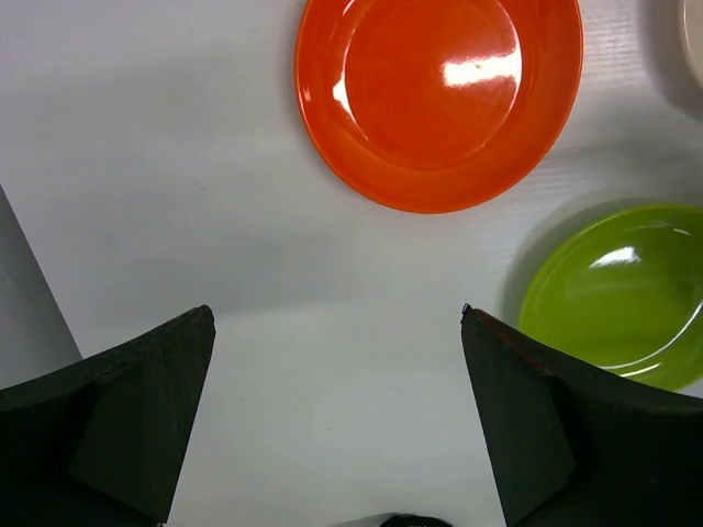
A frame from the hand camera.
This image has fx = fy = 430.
Q: For this image, determine the depth of point 627,309. (Unit: millimeters)
A: Roughly 290 mm from the viewpoint.
Q: closer to camera: point 435,404 or point 247,210?
A: The nearer one is point 247,210.
Q: Which is the more faraway one, point 57,312 or point 52,42?
A: Point 57,312 sits farther back.
Q: I'm wondering how far point 57,312 is from point 627,309. (Unit: millimeters)
A: I'd say 428 mm.
Q: Please tell me the depth of point 285,300 as seen from the camera. (Unit: millimeters)
A: About 296 mm.
Q: What depth would a depth sensor at the camera report for point 390,269 in millimeters?
A: Maybe 287 mm.
